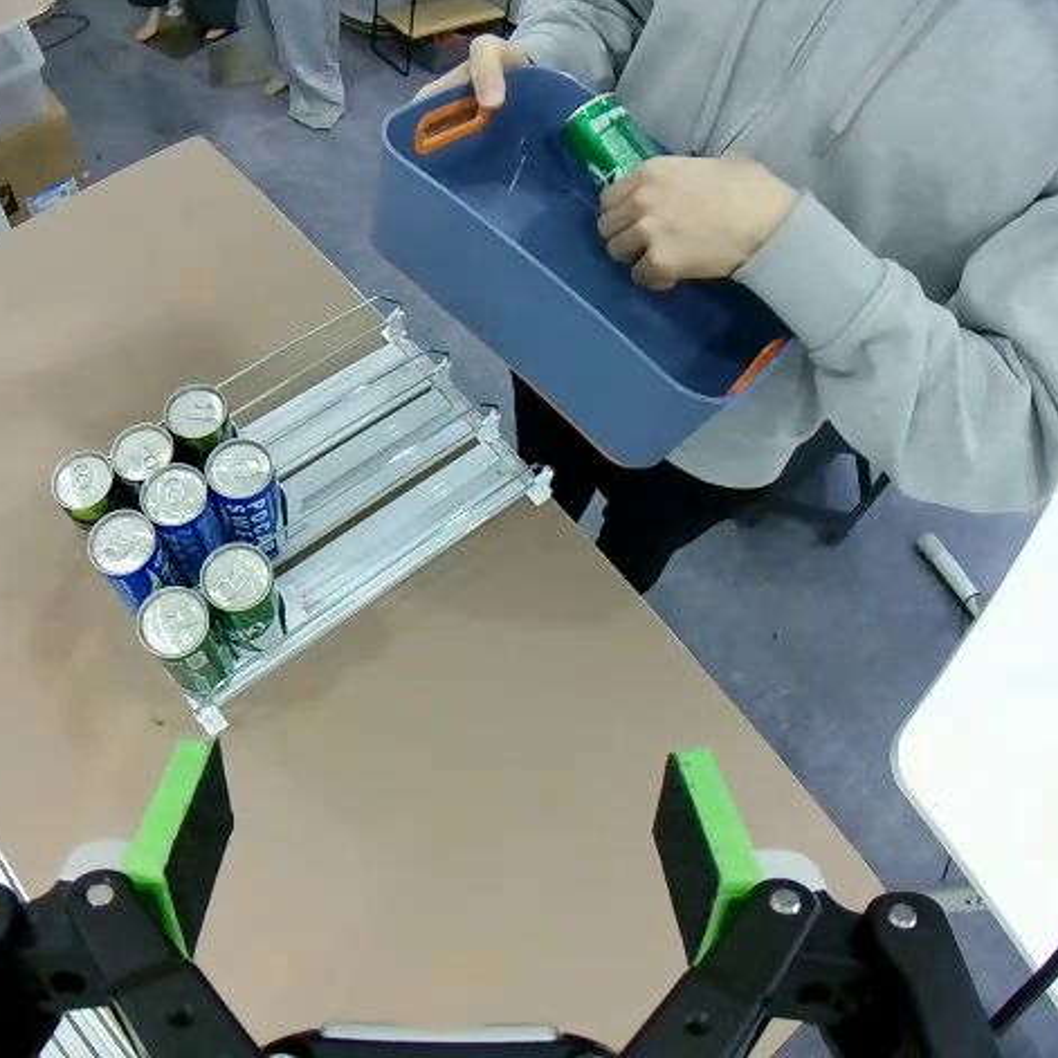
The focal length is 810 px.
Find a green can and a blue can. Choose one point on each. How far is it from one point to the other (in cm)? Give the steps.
Green can: at (239, 585), depth ≈ 55.5 cm
Blue can: at (178, 508), depth ≈ 57.4 cm
Gap across the image ≈ 7.4 cm
Depth gap = 57.4 − 55.5 = 1.9 cm
Straight-line distance = √(gap across the image² + depth gap²) = √(7.4² + 1.9²) = 7.6 cm
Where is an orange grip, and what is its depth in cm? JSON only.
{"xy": [443, 124], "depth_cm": 58.2}
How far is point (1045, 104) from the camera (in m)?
0.354
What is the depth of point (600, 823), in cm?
64.2
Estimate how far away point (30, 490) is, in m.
0.723
